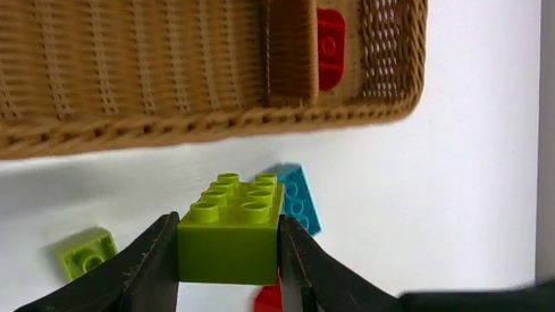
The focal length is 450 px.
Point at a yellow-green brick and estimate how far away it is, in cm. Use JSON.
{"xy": [228, 228], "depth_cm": 13.3}
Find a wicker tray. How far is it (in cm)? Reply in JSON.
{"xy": [47, 32], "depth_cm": 25.3}
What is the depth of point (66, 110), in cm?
26.2
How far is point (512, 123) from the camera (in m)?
0.605
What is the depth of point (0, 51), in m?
0.241
